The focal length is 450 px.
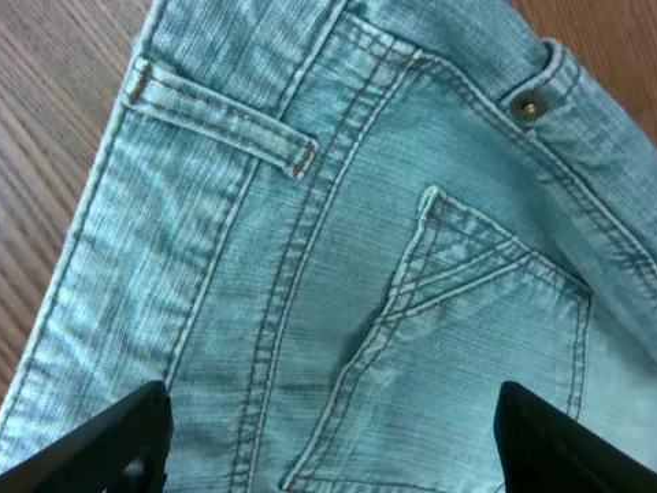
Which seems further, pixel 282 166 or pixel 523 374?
pixel 523 374

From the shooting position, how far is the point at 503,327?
200 millimetres

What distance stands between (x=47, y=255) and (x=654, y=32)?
0.869 feet

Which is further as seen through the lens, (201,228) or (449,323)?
(449,323)

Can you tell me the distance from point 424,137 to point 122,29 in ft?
0.359

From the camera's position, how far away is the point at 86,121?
0.153 meters

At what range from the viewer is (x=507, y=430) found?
8.9 cm

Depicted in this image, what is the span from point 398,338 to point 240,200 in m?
0.090

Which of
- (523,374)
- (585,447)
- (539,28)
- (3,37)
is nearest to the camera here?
(585,447)

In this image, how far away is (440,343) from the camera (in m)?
0.194

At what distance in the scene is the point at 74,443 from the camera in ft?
0.220

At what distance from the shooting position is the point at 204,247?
0.152m

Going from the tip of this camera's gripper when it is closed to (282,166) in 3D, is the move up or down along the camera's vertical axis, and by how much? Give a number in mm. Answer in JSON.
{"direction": "up", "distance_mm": 61}

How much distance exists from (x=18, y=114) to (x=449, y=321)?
179 mm

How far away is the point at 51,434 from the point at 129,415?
11.1cm

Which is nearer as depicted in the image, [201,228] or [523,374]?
[201,228]

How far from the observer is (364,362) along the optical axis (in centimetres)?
18.9

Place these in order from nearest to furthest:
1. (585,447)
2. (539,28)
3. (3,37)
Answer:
(585,447) → (3,37) → (539,28)

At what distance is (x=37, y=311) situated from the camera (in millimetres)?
165

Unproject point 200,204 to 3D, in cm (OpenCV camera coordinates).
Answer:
(-4.2, -1.4, 14.8)

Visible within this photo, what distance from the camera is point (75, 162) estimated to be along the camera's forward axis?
6.12 inches

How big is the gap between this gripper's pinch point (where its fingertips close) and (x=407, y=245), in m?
0.094

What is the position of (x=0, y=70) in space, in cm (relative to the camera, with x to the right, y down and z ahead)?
(-10.6, -5.7, 14.4)

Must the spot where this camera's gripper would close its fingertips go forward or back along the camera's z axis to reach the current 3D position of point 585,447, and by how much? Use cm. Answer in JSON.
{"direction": "back", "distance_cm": 3.1}

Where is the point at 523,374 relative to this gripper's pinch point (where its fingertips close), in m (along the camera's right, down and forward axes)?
(0.093, 0.028, 0.116)

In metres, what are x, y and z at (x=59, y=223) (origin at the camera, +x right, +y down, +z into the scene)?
(-0.096, -0.008, 0.159)

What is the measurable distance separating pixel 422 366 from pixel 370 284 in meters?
0.048
